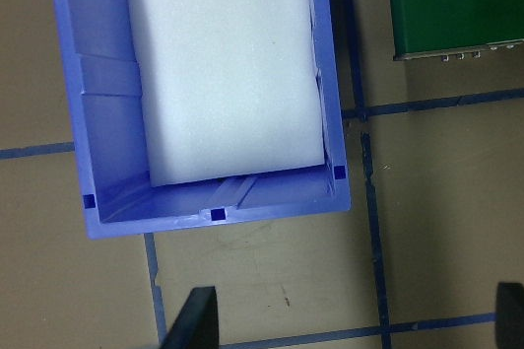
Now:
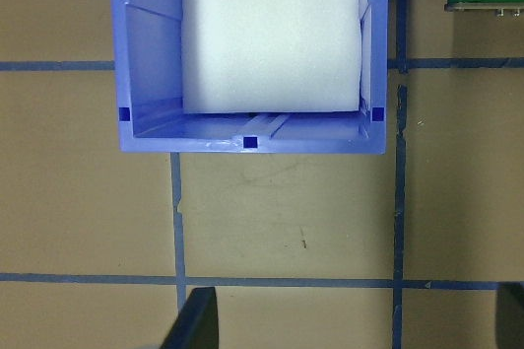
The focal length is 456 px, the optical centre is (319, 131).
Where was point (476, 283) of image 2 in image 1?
[461, 318]
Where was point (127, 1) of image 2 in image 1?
[83, 91]
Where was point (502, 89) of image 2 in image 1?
[460, 126]
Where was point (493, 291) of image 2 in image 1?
[480, 324]
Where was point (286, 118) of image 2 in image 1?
[254, 179]
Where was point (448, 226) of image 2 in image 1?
[427, 265]
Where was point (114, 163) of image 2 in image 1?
[86, 243]
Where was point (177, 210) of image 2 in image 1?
[155, 283]
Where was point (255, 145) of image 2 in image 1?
[223, 217]
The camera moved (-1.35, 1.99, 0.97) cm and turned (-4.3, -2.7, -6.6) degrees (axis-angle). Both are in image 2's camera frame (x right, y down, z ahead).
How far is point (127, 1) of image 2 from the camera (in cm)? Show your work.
Same point in image 1: (83, 91)
Lens distortion: small
With the camera's turn undone = (83, 91) rotated by (4.3, 2.7, 6.6) degrees = (115, 32)
Disparity in y = 32 − 1 = 31 px
Pixels from centre = 32 − 131 = -99 px
Depth = (focal length × move down − pixels from centre × move ahead) ÷ disparity = (456 × 1.99 − (-99) × 0.97) ÷ 31 = (907.44 − (-96.03)) ÷ 31 = 1003.47 ÷ 31 = 32.4 cm
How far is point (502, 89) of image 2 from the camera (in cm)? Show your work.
Same point in image 1: (460, 126)
Lens distortion: small
With the camera's turn undone = (460, 126) rotated by (4.3, 2.7, 6.6) degrees = (486, 109)
Disparity in y = 109 − 89 = 20 px
Pixels from centre = 109 − 131 = -22 px
Depth = (focal length × move down − pixels from centre × move ahead) ÷ disparity = (456 × 1.99 − (-22) × 0.97) ÷ 20 = (907.44 − (-21.34)) ÷ 20 = 928.78 ÷ 20 = 46.4 cm
